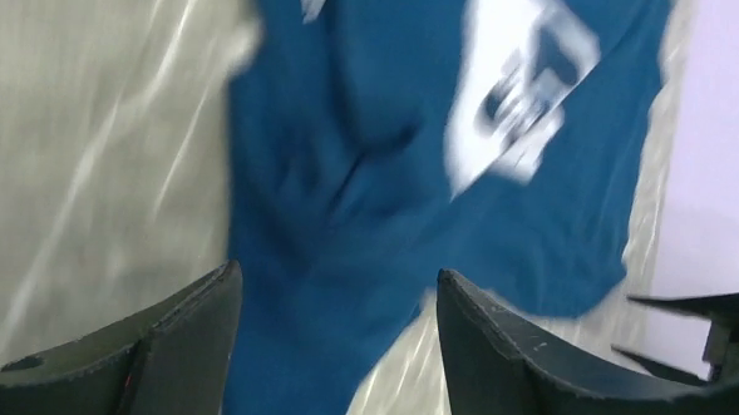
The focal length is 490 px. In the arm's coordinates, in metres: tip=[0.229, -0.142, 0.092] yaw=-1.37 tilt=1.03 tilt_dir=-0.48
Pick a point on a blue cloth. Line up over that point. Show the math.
Blue cloth: at (443, 118)
Going straight down, the gripper lands at: (194, 236)
Gap right in the image ≈ 0.153 m
Gap up in the image ≈ 0.056 m
Image right, in the arm's axes = (cos(yaw), sin(yaw)) = (cos(-1.37), sin(-1.37)) = (0.199, -0.980)
Image up, in the arm's axes = (-sin(yaw), cos(yaw)) = (0.980, 0.199)
Move = gap right * image right + gap up * image up = 0.153 * (0.199, -0.980) + 0.056 * (0.980, 0.199) = (0.085, -0.139) m
Target = tip + move = (0.229, -0.142) + (0.085, -0.139) = (0.314, -0.281) m
Distance to move = sqrt(0.085^2 + (-0.139)^2) = 0.163 m
Lined up to begin with (within 0.02 m)? 0.163 >= 0.02, so no
